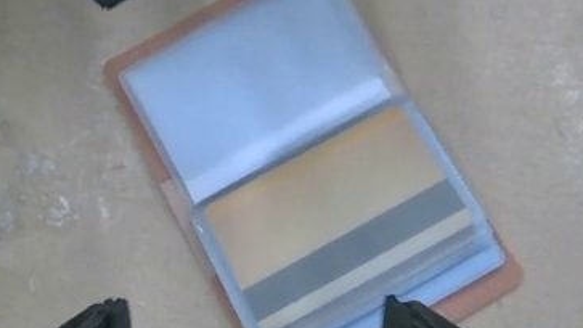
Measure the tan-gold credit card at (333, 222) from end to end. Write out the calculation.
True span ≈ 8.6 cm
Endpoints: (233, 276), (440, 165)
Apparent span = √((440 − 233)² + (276 − 165)²) = 235 px
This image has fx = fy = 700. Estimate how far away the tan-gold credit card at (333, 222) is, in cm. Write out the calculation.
Depth = focal length × true span / apparent span = 700 × 8.6 / 235 = 25.6 cm
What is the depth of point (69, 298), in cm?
27.9
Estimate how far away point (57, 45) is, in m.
0.31
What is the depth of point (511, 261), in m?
0.26
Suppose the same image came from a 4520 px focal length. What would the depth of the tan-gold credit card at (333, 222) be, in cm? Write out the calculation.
Depth = focal length × true span / apparent span = 4520 × 8.6 / 235 = 165.4 cm
